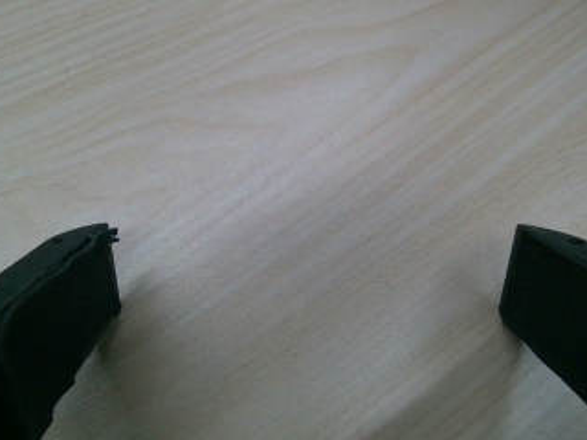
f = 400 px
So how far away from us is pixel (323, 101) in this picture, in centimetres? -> 12.6 centimetres
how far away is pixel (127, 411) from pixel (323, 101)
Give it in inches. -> 4.0 inches
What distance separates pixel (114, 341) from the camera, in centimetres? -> 9.2 centimetres
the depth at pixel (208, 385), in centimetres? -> 8.9 centimetres
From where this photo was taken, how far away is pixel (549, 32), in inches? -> 5.7 inches
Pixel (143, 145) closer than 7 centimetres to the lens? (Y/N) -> N
